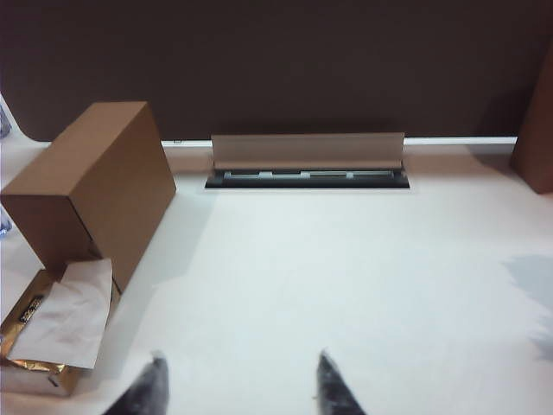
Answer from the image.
From the camera's viewpoint, the closer of the surface at (175,225) and the surface at (267,312) is the surface at (267,312).
In this image, the depth of the surface at (266,313) is roughly 509 millimetres.
Between the surface at (171,167) and the surface at (267,312), the distance is 407 millimetres.
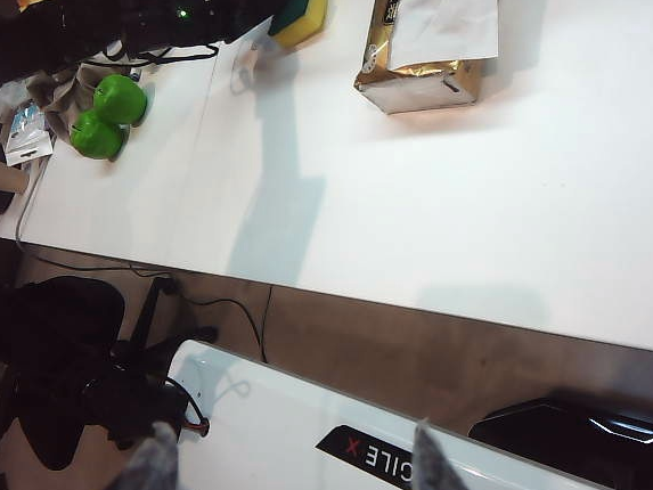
From the camera's viewpoint, the closer of the surface at (307,421) and the surface at (307,194) is the surface at (307,421).
In this image, the depth of the surface at (209,203) is roughly 685 millimetres.
Between the surface at (386,419) and the surface at (209,203), the distance is 386 millimetres.
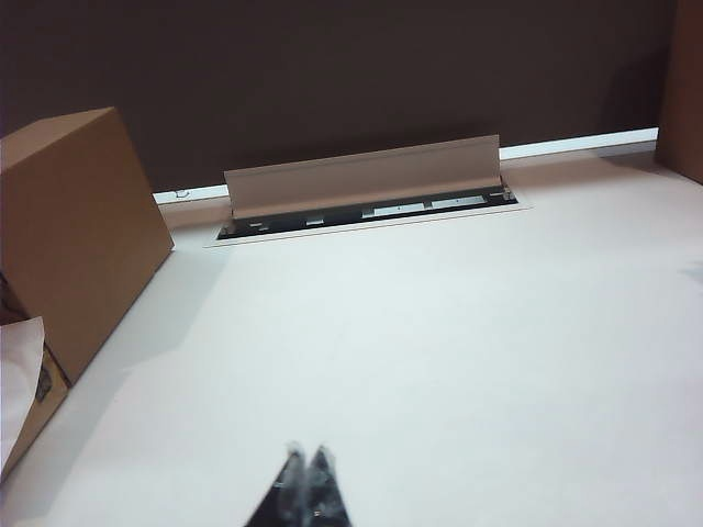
From the camera's viewpoint, the closer of the surface at (662,53) and the surface at (515,344) is the surface at (515,344).
In this image, the depth of the surface at (551,294) is roughly 439 millimetres.
Between the surface at (551,294) and the surface at (290,384), the distance is 238 millimetres.
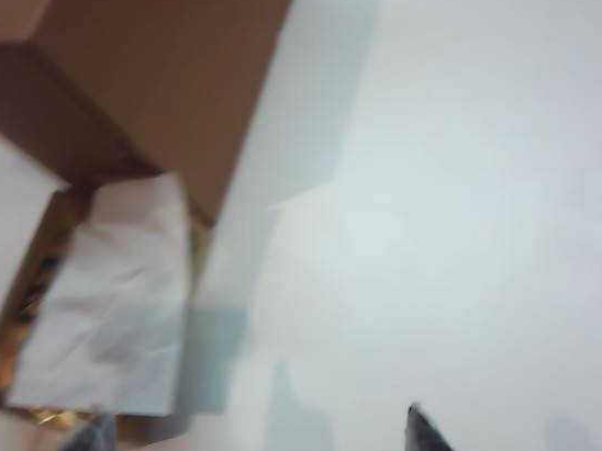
In this image, the depth of the surface at (537,164) is roughly 306 millimetres.
Between the surface at (91,372) and the surface at (472,329), the distance is 206 millimetres.
